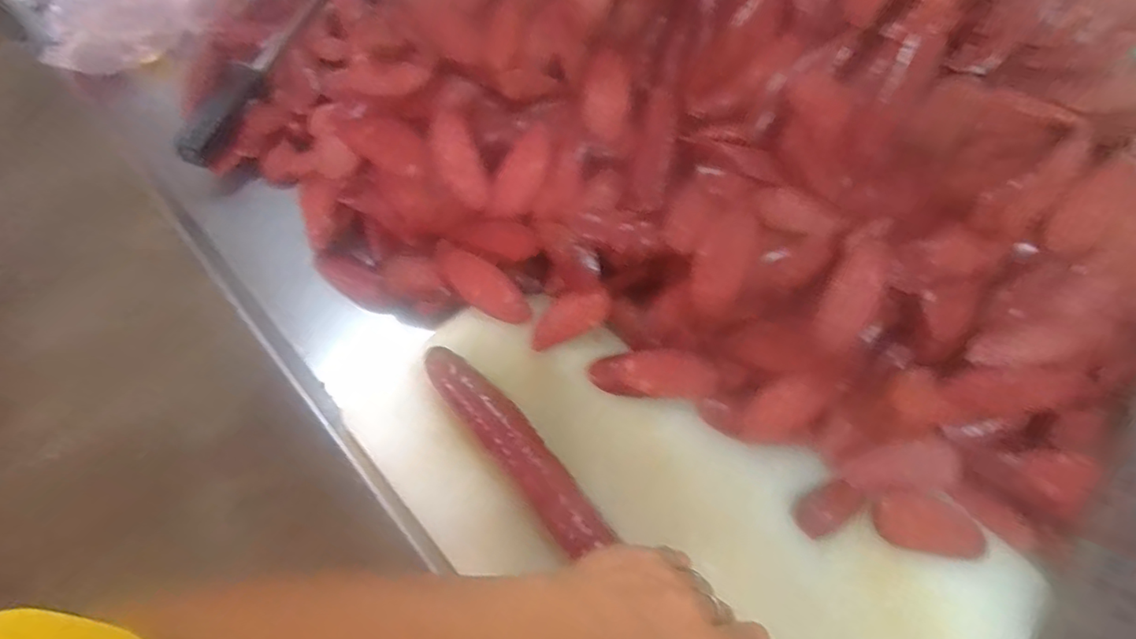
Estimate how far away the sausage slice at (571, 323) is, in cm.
46.8
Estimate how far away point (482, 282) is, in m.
0.47
